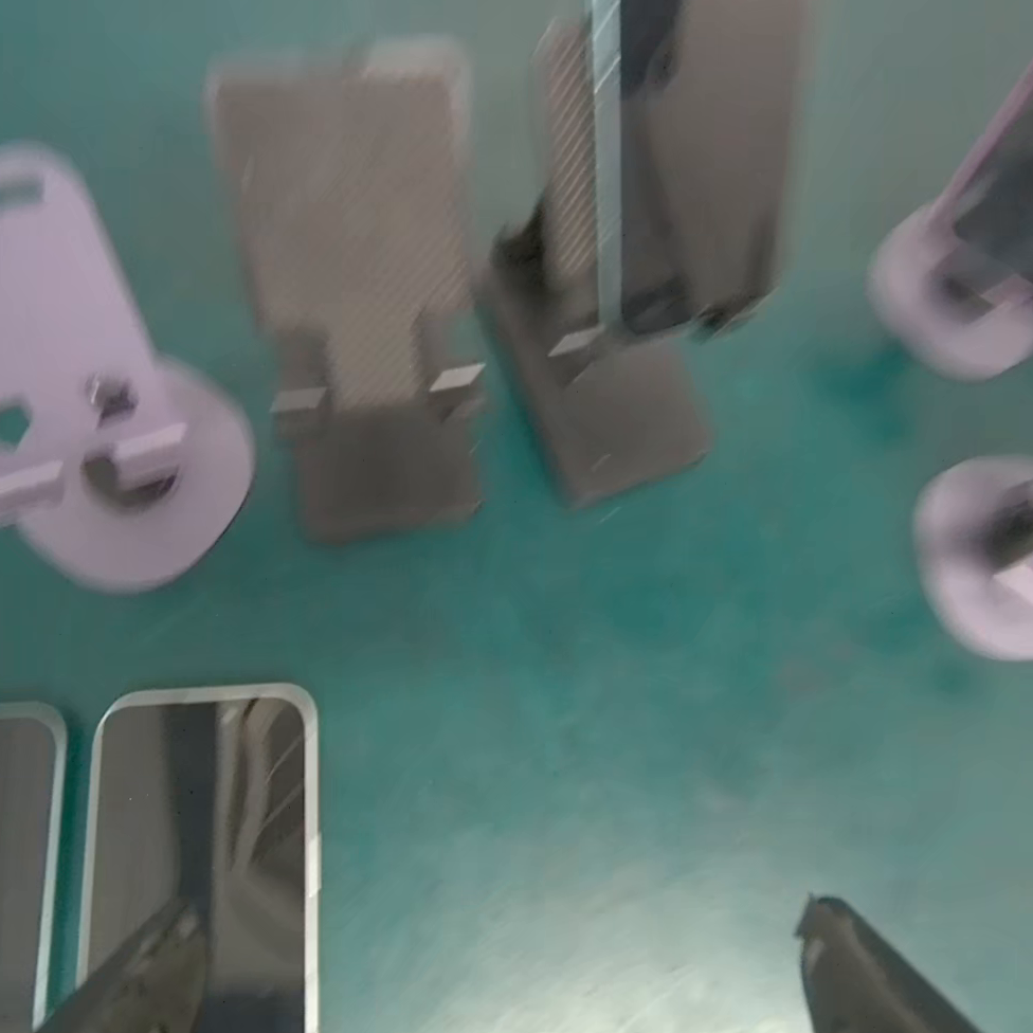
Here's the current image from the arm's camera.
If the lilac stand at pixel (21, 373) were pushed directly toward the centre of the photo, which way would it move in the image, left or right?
right
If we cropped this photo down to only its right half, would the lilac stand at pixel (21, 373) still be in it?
no
